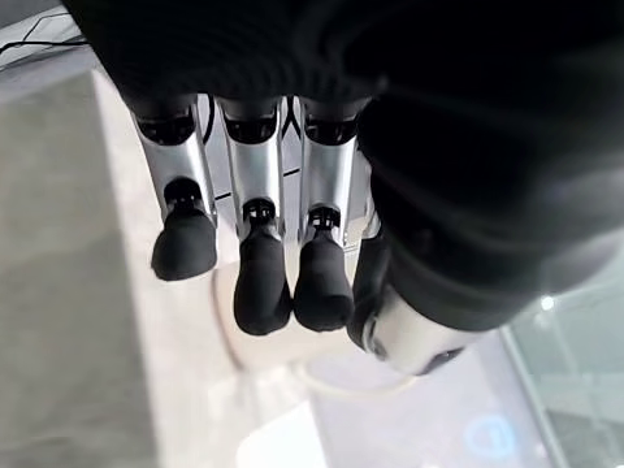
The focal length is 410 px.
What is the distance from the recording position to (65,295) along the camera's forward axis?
0.593 feet

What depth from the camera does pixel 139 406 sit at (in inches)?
6.50

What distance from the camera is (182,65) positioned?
0.073m

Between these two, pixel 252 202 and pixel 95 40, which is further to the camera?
pixel 252 202

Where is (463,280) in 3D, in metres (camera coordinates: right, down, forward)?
(0.029, 0.009, 0.079)

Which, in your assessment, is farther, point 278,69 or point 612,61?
point 278,69

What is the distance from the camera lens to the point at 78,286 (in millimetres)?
182

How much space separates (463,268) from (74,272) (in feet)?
0.577

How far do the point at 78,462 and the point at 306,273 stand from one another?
132mm

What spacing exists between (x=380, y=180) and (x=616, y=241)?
1.57 inches

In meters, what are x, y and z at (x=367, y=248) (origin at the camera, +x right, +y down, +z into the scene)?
(0.016, 0.005, 0.118)

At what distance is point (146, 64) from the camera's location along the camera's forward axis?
7.5 cm

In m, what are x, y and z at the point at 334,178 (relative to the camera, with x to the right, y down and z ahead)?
(0.007, -0.018, 0.134)

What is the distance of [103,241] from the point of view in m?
0.187

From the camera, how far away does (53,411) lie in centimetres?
16.6

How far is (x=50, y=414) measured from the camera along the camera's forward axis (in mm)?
165

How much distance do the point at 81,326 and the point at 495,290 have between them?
0.570ft

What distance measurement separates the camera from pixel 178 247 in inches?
4.69

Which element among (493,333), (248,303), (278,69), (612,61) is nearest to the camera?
(612,61)

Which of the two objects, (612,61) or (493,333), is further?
(493,333)

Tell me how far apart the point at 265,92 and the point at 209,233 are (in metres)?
0.061

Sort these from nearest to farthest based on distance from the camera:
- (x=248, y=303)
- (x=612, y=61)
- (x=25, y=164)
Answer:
1. (x=612, y=61)
2. (x=248, y=303)
3. (x=25, y=164)

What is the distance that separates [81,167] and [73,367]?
9.6cm
